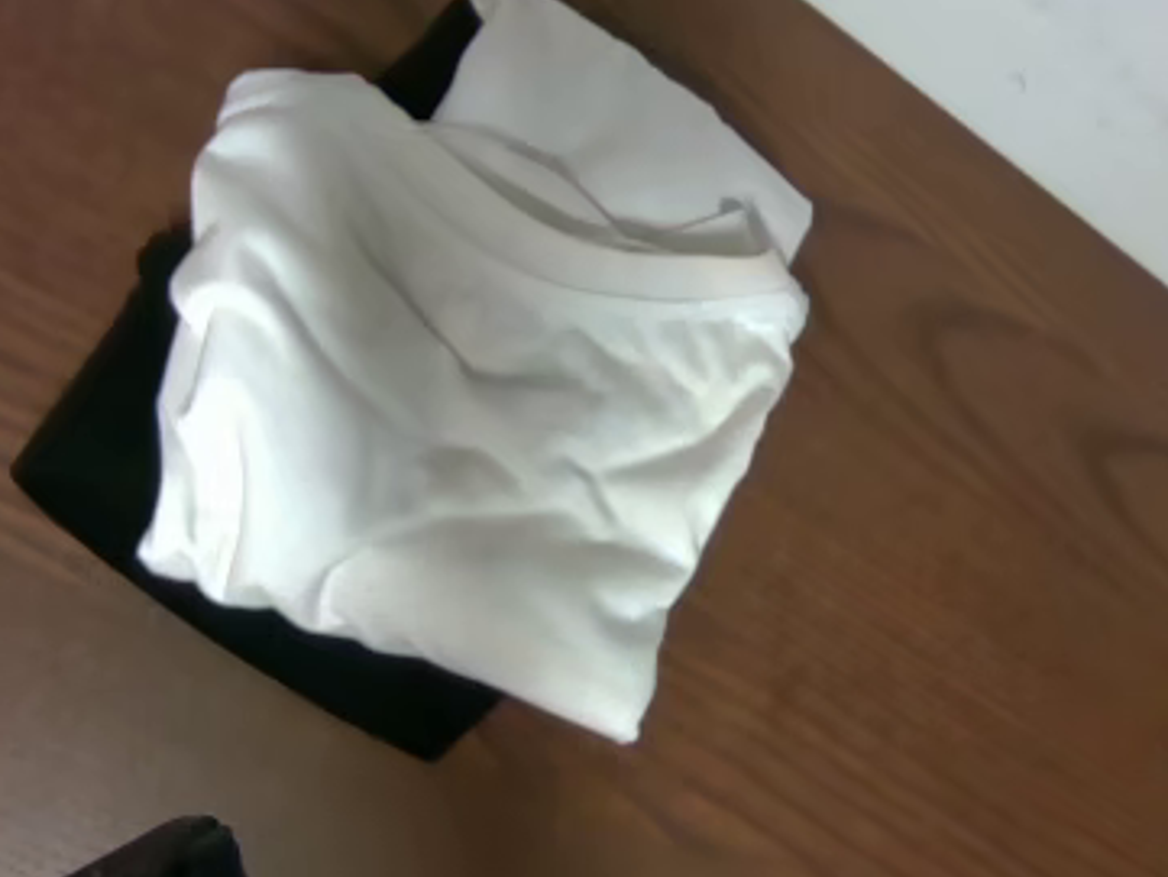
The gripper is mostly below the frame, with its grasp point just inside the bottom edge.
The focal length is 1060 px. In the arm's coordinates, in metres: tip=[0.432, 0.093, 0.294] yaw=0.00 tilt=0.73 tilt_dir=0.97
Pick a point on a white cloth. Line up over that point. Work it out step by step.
White cloth: at (470, 393)
Going straight down, the gripper lands at: (344, 687)
Gap right in the image ~ 0.025 m
Gap up in the image ~ 0.092 m
Image right, in the arm's axes = (cos(yaw), sin(yaw)) = (cos(0.00), sin(0.00)) = (1.000, 0.000)
Image up, in the arm's axes = (-sin(yaw), cos(yaw)) = (0.000, 1.000)
Move = gap right * image right + gap up * image up = 0.025 * (1.000, 0.000) + 0.092 * (0.000, 1.000) = (0.025, 0.092) m
Goal = tip + move = (0.432, 0.093) + (0.025, 0.092) = (0.457, 0.185) m
Length of the move = sqrt(0.025**2 + 0.092**2) = 0.095 m
Lined up already (within 0.02 m)? 0.095 >= 0.02, so no
